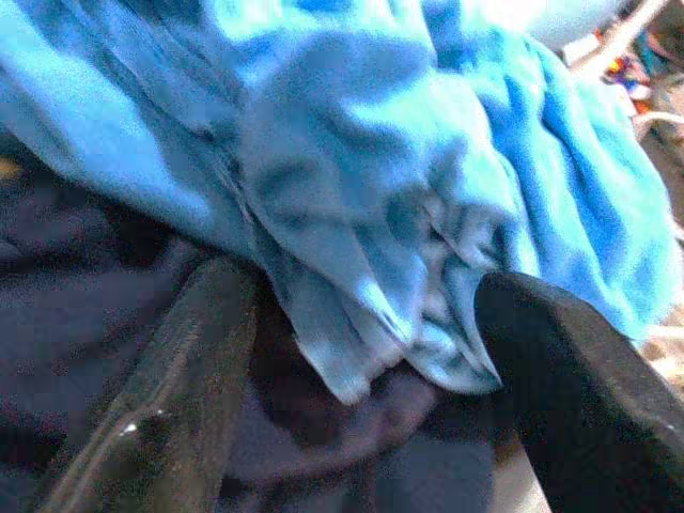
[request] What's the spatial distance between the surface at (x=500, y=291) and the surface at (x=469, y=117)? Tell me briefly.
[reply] 40 millimeters
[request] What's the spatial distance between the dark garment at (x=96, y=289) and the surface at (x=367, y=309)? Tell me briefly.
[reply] 61 millimeters
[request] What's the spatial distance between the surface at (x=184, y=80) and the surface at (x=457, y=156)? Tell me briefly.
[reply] 65 millimeters
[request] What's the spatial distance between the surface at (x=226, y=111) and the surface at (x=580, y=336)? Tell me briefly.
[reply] 83 millimeters
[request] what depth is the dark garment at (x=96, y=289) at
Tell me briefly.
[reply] Close to 96 millimeters.
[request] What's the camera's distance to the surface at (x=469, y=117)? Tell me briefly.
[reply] Roughly 96 millimeters from the viewpoint.
